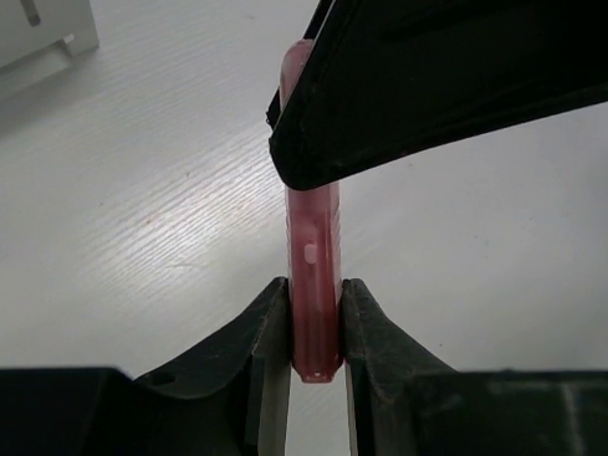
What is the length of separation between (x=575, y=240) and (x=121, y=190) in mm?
309

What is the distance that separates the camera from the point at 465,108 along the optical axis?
0.092 m

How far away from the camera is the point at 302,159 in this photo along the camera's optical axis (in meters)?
0.101

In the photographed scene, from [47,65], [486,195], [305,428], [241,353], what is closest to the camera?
[241,353]

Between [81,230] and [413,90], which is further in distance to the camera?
[81,230]

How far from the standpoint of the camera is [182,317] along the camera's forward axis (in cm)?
26.8

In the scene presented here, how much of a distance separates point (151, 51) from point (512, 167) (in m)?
0.265

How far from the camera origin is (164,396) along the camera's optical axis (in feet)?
0.126

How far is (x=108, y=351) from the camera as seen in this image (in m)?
0.254

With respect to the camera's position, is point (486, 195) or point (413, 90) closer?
point (413, 90)

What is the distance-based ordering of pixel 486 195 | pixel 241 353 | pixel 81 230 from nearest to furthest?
pixel 241 353
pixel 81 230
pixel 486 195

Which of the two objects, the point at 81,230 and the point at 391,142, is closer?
the point at 391,142

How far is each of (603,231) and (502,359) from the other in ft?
0.457

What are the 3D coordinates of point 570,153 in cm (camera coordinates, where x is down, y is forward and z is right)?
(-5.9, 37.1, 21.1)

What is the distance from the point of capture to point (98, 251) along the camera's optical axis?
10.64 inches

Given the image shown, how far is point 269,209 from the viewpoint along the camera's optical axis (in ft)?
0.984

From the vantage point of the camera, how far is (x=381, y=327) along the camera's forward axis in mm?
100

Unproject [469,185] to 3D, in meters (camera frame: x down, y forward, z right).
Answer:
(-0.030, 0.338, 0.117)

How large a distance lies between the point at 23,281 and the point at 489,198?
29.2cm

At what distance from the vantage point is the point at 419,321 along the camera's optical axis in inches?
11.64

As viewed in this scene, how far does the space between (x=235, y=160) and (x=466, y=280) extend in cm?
16.7

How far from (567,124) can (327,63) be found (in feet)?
1.182

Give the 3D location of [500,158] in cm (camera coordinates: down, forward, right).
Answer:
(-5.2, 35.3, 14.6)
